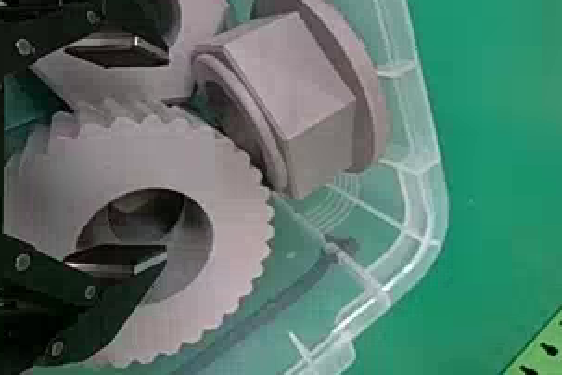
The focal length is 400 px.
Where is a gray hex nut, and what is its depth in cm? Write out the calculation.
Position in the image: (269, 51)
Endpoints: (250, 23), (337, 173)
Size in the image = sqrt((337 - 250)**2 + (173 - 23)**2) = 173 px
Real size ~ 7.4 cm
Distance from the camera = focal length * real size / size in the image = 400 * 7.4 / 173 = 17.1 cm
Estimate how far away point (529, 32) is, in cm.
43.1
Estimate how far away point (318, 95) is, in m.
0.17
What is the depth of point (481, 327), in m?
0.52
